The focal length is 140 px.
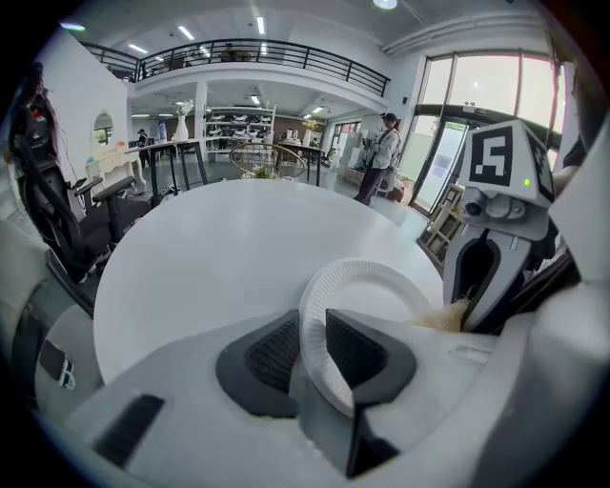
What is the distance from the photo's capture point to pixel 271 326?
0.08 m

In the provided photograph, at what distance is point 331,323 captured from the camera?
0.10m

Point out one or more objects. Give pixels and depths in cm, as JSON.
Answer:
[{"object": "plate", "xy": [367, 287], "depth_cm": 14.2}]

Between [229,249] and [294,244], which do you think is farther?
[294,244]

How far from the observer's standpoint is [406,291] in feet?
0.46

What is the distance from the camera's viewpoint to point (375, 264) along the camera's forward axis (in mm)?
149

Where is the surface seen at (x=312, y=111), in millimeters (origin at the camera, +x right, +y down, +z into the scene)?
(83, -4162, 3696)

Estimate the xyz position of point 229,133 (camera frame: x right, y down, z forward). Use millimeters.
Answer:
(-2037, -2724, 2891)

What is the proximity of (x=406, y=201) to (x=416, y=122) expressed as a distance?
1.95 meters

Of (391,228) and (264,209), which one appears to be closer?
(264,209)

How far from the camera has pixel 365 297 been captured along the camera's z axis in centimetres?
13.6

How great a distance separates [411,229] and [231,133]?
14.623ft

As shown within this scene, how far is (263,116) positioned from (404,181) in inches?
147.94

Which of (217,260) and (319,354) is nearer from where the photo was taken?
(319,354)

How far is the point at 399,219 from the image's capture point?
6.856ft

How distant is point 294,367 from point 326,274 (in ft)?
0.28

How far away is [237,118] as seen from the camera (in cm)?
275.4

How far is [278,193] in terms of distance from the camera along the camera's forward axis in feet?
0.93
